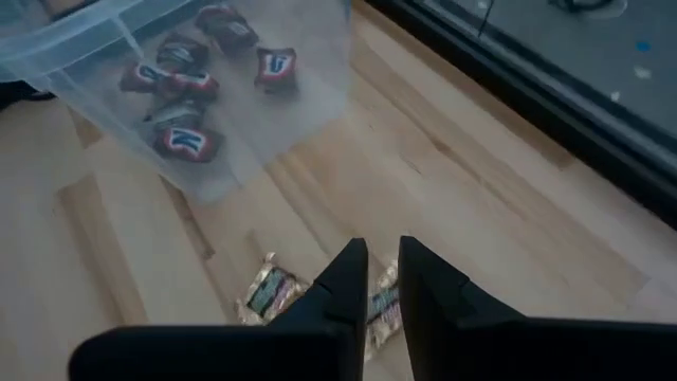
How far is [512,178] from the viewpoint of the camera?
23.5 cm

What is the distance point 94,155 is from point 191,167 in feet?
0.414

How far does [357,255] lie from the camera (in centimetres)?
9.0

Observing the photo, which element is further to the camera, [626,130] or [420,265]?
[626,130]

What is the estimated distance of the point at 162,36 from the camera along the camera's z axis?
13.5cm

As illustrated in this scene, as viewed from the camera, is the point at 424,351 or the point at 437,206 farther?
the point at 437,206

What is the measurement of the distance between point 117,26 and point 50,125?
25.7 centimetres

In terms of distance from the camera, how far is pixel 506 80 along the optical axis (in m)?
0.256

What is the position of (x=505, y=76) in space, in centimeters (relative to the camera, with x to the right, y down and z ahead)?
(12.3, -8.7, 25.7)

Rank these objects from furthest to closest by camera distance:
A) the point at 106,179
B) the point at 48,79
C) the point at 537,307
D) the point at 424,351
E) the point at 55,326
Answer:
the point at 106,179
the point at 55,326
the point at 537,307
the point at 48,79
the point at 424,351

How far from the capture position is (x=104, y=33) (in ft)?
0.384

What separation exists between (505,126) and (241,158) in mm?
196

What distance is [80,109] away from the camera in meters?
0.137

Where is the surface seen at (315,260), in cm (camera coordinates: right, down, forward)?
(-1.6, 4.4, 22.1)

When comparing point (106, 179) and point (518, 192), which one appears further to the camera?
point (106, 179)

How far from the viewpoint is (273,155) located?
0.264m

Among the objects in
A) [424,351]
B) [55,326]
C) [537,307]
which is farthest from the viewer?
[55,326]

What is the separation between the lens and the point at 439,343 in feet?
0.221

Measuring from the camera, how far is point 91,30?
0.373ft

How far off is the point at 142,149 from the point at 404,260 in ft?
0.513

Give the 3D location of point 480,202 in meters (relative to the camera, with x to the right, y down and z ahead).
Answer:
(0.093, 0.007, 0.229)

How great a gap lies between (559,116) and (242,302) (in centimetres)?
24.4

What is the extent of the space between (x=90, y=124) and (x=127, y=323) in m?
0.186
